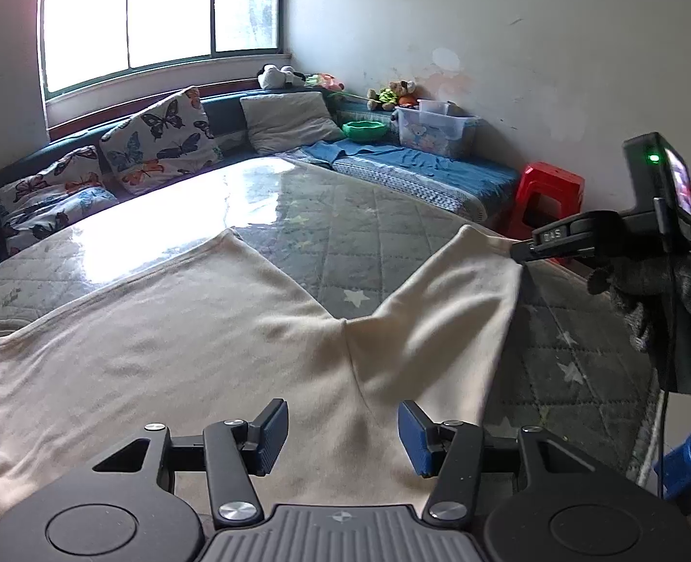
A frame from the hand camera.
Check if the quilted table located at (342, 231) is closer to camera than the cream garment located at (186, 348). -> no
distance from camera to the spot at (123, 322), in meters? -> 0.251 meters
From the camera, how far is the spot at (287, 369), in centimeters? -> 21.6 centimeters
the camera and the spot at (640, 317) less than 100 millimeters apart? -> no
